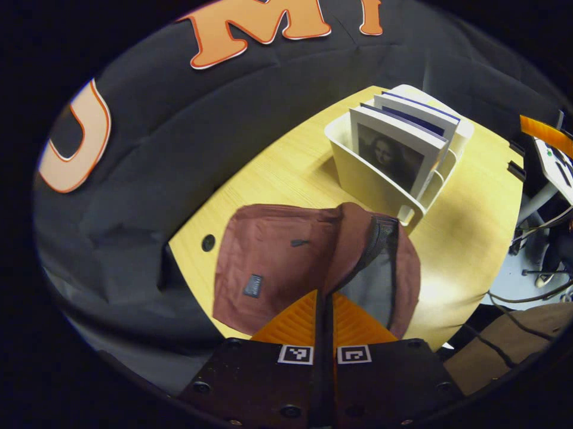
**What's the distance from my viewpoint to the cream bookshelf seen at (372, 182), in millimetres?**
295 mm

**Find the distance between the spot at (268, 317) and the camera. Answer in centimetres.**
30.7 cm

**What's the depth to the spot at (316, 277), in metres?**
0.328 m

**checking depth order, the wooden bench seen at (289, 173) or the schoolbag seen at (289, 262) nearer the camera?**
the schoolbag

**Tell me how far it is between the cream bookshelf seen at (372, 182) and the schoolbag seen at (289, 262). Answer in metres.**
0.227 m

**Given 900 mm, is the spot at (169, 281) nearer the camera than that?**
yes

